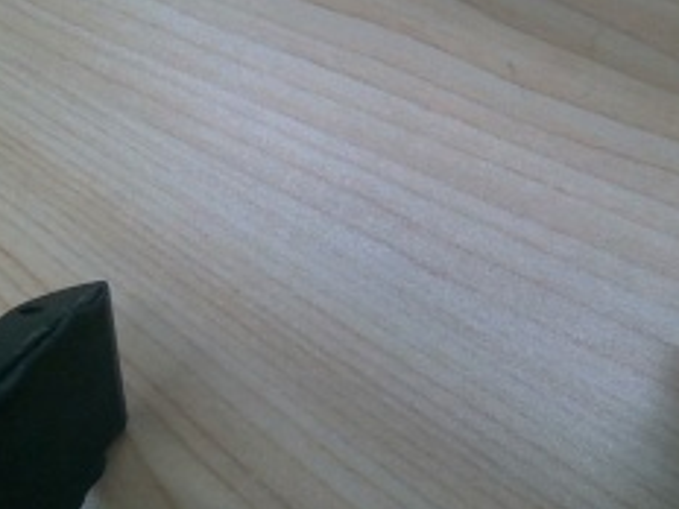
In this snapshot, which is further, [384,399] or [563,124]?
[563,124]

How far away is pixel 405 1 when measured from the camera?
13.7 centimetres

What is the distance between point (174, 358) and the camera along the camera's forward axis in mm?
103

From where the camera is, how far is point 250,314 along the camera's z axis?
0.106m

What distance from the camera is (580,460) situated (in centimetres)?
9.3

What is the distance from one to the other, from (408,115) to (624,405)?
65mm

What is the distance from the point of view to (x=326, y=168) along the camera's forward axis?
0.387 ft

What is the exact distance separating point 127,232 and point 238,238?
2.0 centimetres

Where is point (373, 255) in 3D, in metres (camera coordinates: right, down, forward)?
(0.006, 0.000, 0.110)

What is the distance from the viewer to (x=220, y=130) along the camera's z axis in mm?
123

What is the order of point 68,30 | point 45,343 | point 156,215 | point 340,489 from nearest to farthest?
point 45,343 → point 340,489 → point 156,215 → point 68,30

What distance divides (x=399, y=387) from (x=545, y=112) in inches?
2.43

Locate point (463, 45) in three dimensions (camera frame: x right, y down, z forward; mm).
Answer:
(26, -43, 130)

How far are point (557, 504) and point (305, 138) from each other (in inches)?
2.99

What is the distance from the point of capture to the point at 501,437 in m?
0.095

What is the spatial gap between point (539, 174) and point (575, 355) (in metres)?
0.035

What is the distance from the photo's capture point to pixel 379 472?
0.093 meters

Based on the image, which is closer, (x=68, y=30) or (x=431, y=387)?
(x=431, y=387)

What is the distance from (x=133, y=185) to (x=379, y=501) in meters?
0.070

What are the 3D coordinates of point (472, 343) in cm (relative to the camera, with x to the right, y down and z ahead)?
(2.2, 1.4, 10.2)

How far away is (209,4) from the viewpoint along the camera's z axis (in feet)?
0.453

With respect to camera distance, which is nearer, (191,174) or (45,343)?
(45,343)

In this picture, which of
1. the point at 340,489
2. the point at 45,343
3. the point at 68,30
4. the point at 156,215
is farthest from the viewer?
the point at 68,30
